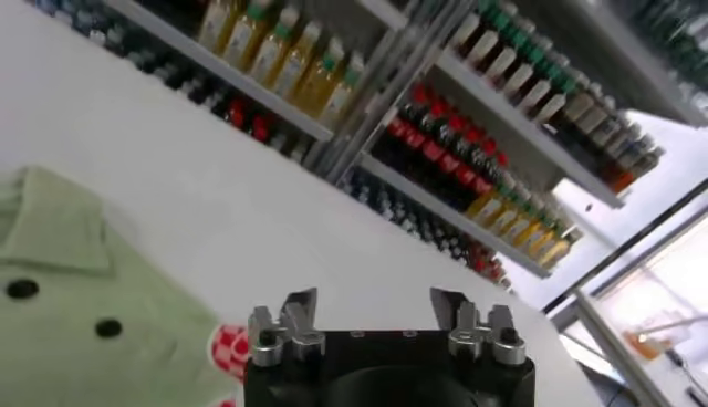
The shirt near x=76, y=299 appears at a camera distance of 25 centimetres.
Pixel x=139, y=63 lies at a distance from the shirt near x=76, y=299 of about 95 centimetres.
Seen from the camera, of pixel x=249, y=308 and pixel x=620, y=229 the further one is pixel x=620, y=229.
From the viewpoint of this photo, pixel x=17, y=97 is 35 centimetres away.
